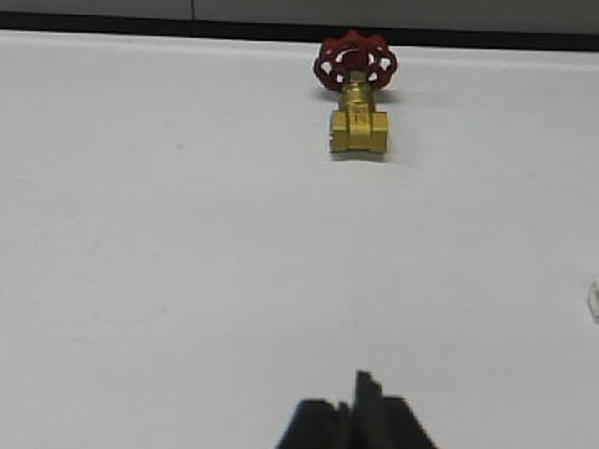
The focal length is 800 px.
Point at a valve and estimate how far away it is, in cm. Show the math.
Position in the image: (356, 64)
Opposite edges: (356, 32), (356, 148)
Apparent size = 148 - 32 = 116 px
Real size ≈ 7.1 cm
Distance from the camera = focal length * real size / apparent size = 800 * 7.1 / 116 = 49.0 cm
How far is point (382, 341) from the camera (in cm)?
39.5
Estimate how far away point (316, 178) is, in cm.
47.5
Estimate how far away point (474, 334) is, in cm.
40.2
